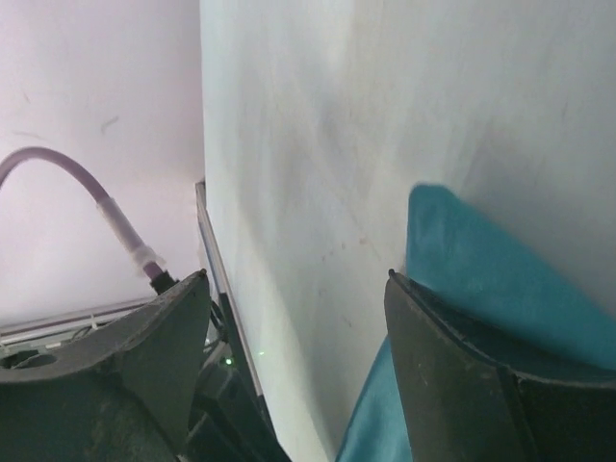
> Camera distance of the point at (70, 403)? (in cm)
5.7
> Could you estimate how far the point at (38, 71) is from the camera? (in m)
0.476
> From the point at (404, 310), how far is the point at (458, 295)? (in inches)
0.7
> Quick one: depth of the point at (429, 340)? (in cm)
10.0
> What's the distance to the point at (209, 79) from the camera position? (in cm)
43.1
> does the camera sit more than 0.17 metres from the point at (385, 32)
No
